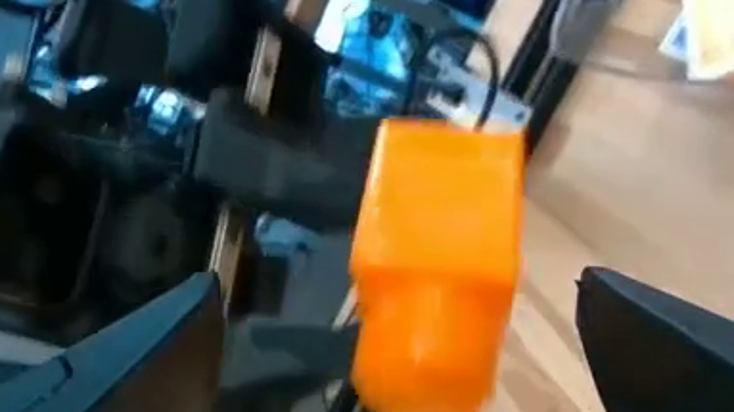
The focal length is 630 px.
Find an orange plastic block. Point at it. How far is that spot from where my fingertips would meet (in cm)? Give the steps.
Where the fingertips would meet: at (415, 306), depth: about 10.9 cm
Orange plastic block: at (437, 234), depth: about 12.0 cm
Forward = object depth - fingertip depth = 12.0 - 10.9 = 1.1 cm
Right of the fingertips: about 0.5 cm
Down from the fingertips: about -1.2 cm
Distance = sqrt(forward^2 + right^2 + down^2) = sqrt(1.1^2 + 0.5^2 + (-1.2)^2) = 1.7 cm
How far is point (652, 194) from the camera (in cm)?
45.1
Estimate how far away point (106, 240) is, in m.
0.181
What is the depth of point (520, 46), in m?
0.620
